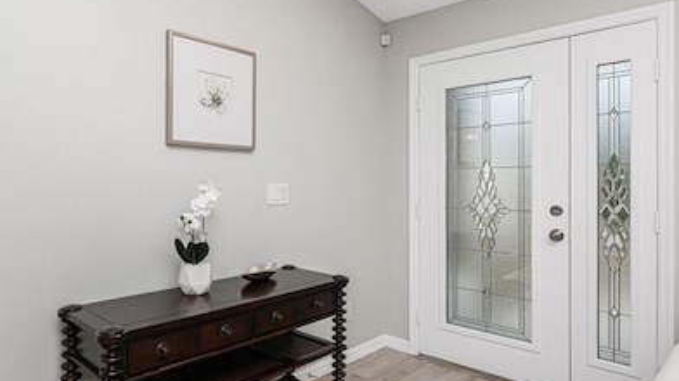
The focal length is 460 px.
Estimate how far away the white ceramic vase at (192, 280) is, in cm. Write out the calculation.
Edge pixels: (194, 263), (194, 296)
Actual span ≈ 14.2 cm
Span in the image = 296 − 263 = 33 px
Depth = focal length × actual span / span in the image = 460 × 14.2 / 33 = 197.9 cm
